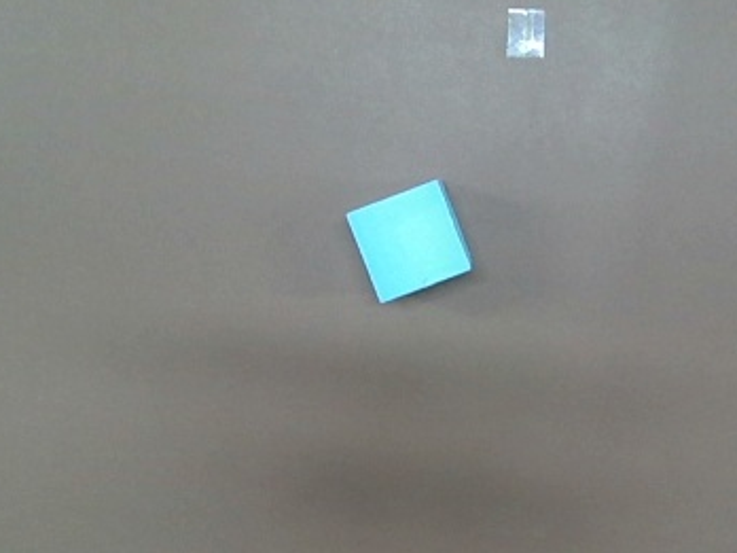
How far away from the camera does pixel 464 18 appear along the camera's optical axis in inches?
21.77

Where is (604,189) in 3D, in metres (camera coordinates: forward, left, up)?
(0.555, -0.161, 0.059)

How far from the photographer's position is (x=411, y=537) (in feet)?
1.98

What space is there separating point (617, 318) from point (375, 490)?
0.22 metres

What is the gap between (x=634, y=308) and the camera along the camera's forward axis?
56.2 cm

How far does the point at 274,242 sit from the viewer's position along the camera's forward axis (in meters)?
0.59

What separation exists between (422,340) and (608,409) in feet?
0.47

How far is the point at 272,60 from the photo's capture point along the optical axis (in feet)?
1.88

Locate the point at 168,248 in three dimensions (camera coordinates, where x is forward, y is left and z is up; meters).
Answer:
(0.597, 0.139, 0.018)

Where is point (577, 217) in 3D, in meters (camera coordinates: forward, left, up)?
(0.559, -0.144, 0.040)

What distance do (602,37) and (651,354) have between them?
21.8cm

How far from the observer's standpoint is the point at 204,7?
22.56 inches

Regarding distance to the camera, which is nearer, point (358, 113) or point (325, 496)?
point (358, 113)

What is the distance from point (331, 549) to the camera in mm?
611

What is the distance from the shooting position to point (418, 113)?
56.4cm

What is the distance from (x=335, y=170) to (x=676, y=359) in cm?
27.3

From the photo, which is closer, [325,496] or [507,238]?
[507,238]

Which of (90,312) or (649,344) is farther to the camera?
(90,312)

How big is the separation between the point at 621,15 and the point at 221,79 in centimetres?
26.8

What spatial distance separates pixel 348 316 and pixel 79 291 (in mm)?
193

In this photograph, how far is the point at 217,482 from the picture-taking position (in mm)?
615
